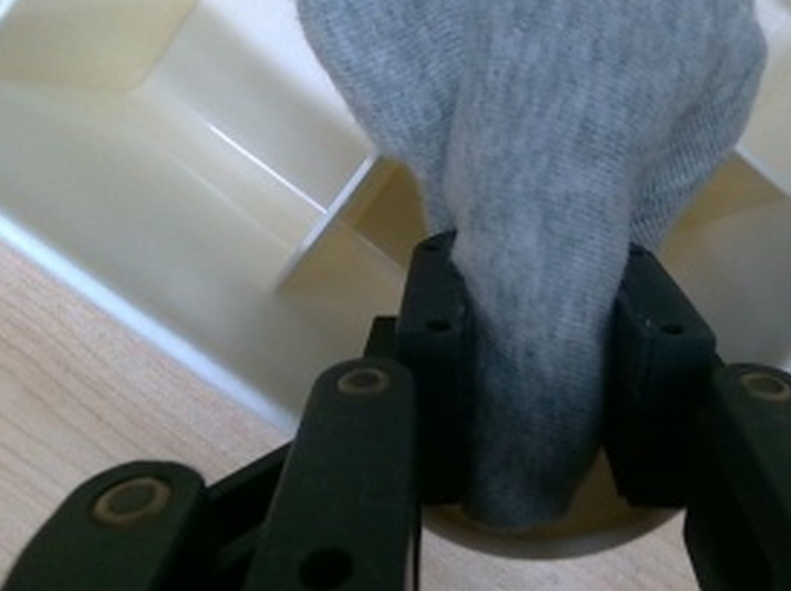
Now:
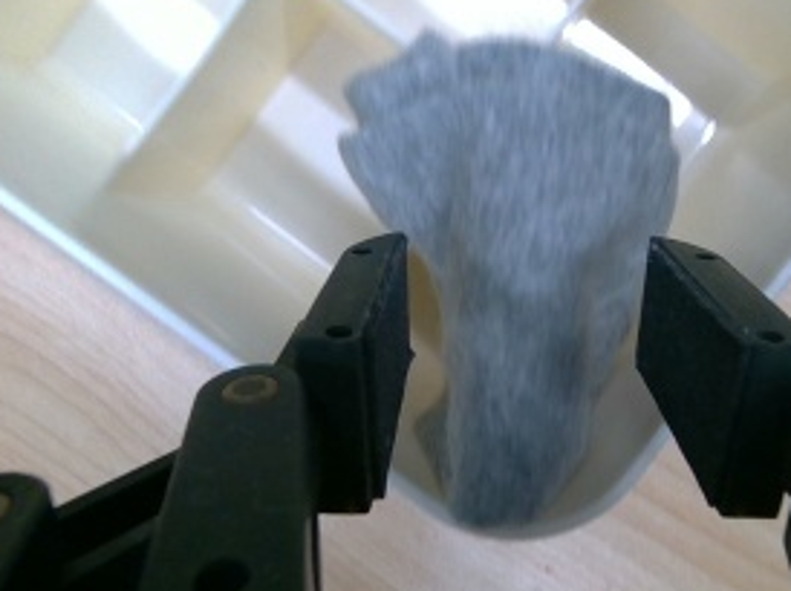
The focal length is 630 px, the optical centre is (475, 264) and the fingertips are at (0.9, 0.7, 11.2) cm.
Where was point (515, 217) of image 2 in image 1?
[557, 89]
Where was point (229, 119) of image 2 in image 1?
out of view
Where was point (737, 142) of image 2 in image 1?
out of view
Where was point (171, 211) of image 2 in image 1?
[88, 114]
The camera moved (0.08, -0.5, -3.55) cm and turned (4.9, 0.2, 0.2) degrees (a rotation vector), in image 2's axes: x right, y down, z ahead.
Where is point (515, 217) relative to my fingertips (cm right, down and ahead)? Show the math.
Same point in image 1: (557, 89)
Lens distortion: small
With the camera's turn undone = (557, 89) rotated by (-4.9, -0.2, -0.2) degrees = (553, 146)
Disparity in y = 146 - 217 = -71 px
Pixels from centre = 146 - 264 = -118 px
Depth = (focal length × move down - pixels from centre × move ahead) / disparity = (630 × (-0.5) - (-118) × (-3.55)) / (-71) = (-315 - 418.9) / (-71) = -733.9 / (-71) = 10.3 cm
Right of the camera = (x - centre x) × depth / focal length = (515 - 475) × 10.3 / 630 = 0.7 cm
Down from the camera = (y - centre y) × depth / focal length = (217 - 264) × 10.3 / 630 = -0.8 cm
Offset = (right, down, depth) - fingertips = (0.7, -0.8, 10.3) - (0.9, 0.7, 11.2) = (-0.2, -1.5, -0.9) cm
Would closing now pinch that exact spot? maybe
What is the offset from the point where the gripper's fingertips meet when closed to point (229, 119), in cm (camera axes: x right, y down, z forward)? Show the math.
Same point in image 1: out of view, so can't triangulate
Depth by eye ≈ 16.4 cm
Right of the camera = (x - centre x) × depth / focal length = (229 - 475) × 16.4 / 630 = -6.4 cm
Down from the camera = (y - centre y) × depth / focal length = (119 - 264) × 16.4 / 630 = -3.8 cm
Offset = (right, down, depth) - fingertips = (-6.4, -3.8, 16.4) - (0.9, 0.7, 11.2) = (-7.3, -4.5, 5.2) cm
Would closing now pinch that exact spot? no
